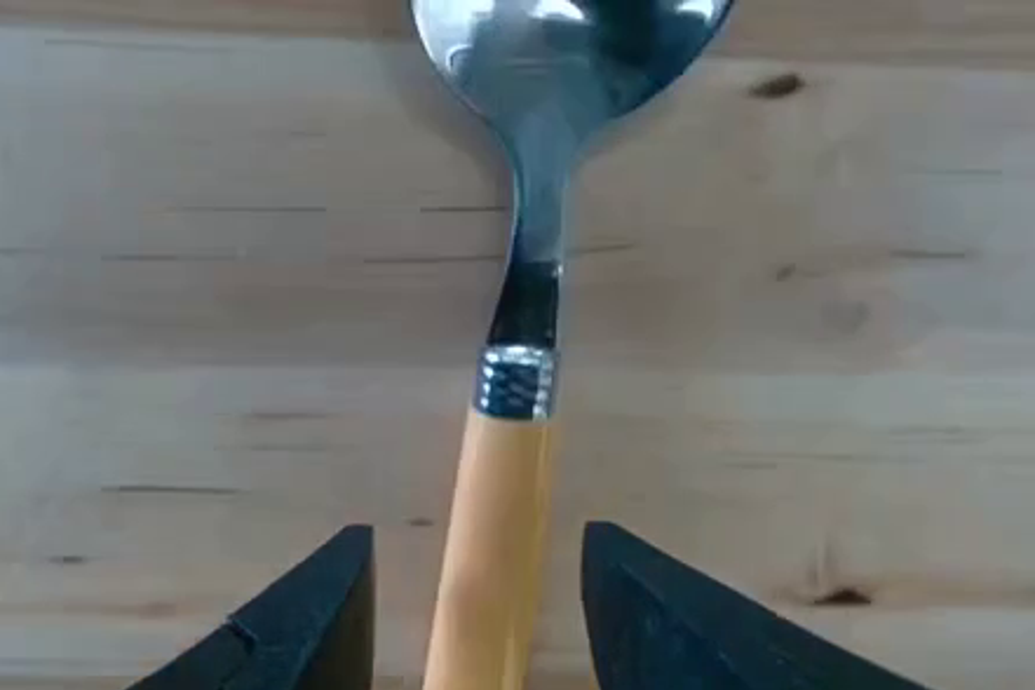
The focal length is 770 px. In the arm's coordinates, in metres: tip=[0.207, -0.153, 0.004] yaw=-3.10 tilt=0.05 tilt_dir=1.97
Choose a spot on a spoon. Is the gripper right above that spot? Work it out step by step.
Spoon: at (517, 353)
Spot straight below the gripper: (483, 515)
Offset right in the image ≈ 0.004 m
Offset up in the image ≈ 0.026 m
Image right, in the arm's axes = (cos(yaw), sin(yaw)) = (cos(-3.10), sin(-3.10)) = (-0.999, -0.042)
Image up, in the arm's axes = (-sin(yaw), cos(yaw)) = (0.042, -0.999)
Move = offset right × image right + offset up × image up = 0.004 × (-0.999, -0.042) + 0.026 × (0.042, -0.999) = (-0.003, -0.026) m
New position = tip + move = (0.207, -0.153) + (-0.003, -0.026) = (0.204, -0.179) m
Length of the move = √((-0.003)² + (-0.026)²) = 0.026 m
Lined up (within 0.02 m)? 0.026 ≥ 0.02, so no
